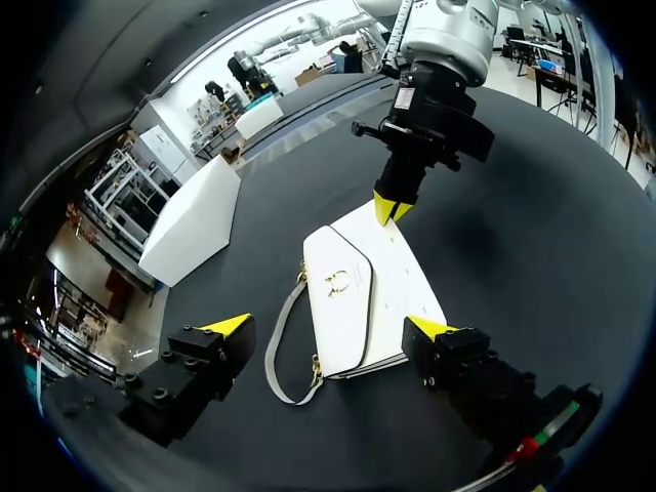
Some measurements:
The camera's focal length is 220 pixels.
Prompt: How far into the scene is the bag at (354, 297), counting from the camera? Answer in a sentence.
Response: It's 22 cm away.

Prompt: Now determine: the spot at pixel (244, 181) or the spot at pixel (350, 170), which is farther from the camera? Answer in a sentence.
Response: The spot at pixel (244, 181) is further away.

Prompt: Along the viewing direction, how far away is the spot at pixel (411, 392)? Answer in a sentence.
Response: Its depth is about 18 cm.

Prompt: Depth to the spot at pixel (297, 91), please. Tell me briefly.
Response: Depth: 196 cm.

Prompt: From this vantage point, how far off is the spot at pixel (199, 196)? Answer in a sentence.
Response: The spot at pixel (199, 196) sits about 49 cm away.

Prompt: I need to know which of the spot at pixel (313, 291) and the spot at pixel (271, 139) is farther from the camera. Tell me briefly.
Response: Probably the spot at pixel (271, 139).

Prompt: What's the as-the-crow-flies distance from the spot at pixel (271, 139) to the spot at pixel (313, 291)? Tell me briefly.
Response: Roughly 112 cm.

